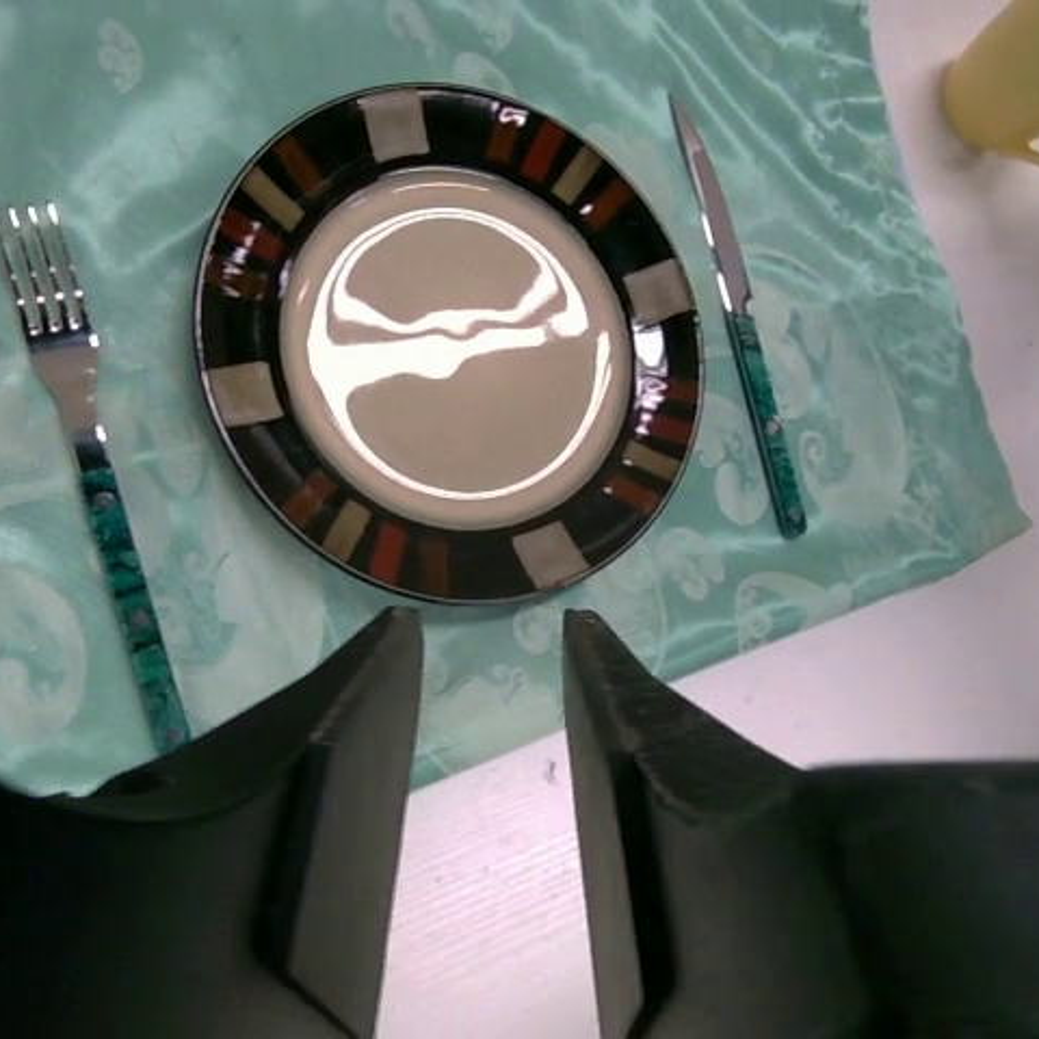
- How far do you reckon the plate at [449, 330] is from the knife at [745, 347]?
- 0.159 m
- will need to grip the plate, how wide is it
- 0.222 m
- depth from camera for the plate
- 0.370 m
